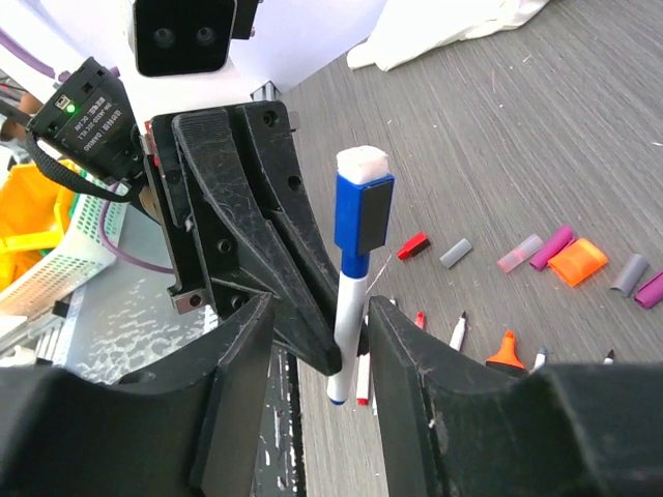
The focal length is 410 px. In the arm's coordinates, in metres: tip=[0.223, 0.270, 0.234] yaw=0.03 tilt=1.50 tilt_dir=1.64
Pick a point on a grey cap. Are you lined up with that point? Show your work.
Grey cap: at (636, 266)
Spot straight below the gripper: (337, 315)
Gap right in the image ≈ 0.140 m
Gap up in the image ≈ 0.086 m
Image right, in the arm's axes = (cos(yaw), sin(yaw)) = (cos(0.03), sin(0.03)) = (1.000, 0.030)
Image up, in the arm's axes = (-sin(yaw), cos(yaw)) = (-0.030, 1.000)
Move = gap right × image right + gap up × image up = 0.140 × (1.000, 0.030) + 0.086 × (-0.030, 1.000) = (0.137, 0.090) m
Target = tip + move = (0.223, 0.270) + (0.137, 0.090) = (0.360, 0.360) m
Distance to move = √(0.137² + 0.090²) = 0.164 m
Lined up (within 0.02 m)? 0.164 ≥ 0.02, so no
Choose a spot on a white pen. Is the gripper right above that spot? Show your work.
White pen: at (459, 331)
Spot straight below the gripper: (337, 315)
Gap right in the image ≈ 0.006 m
Gap up in the image ≈ 0.069 m, after correcting for the viewing angle (in raw pixels, the point is below the landing spot)
Image right, in the arm's axes = (cos(yaw), sin(yaw)) = (cos(0.03), sin(0.03)) = (1.000, 0.030)
Image up, in the arm's axes = (-sin(yaw), cos(yaw)) = (-0.030, 1.000)
Move = gap right × image right + gap up × image up = 0.006 × (1.000, 0.030) + 0.069 × (-0.030, 1.000) = (0.004, 0.069) m
Target = tip + move = (0.223, 0.270) + (0.004, 0.069) = (0.227, 0.339) m
Distance to move = √(0.004² + 0.069²) = 0.069 m
Lined up (within 0.02 m)? 0.069 ≥ 0.02, so no
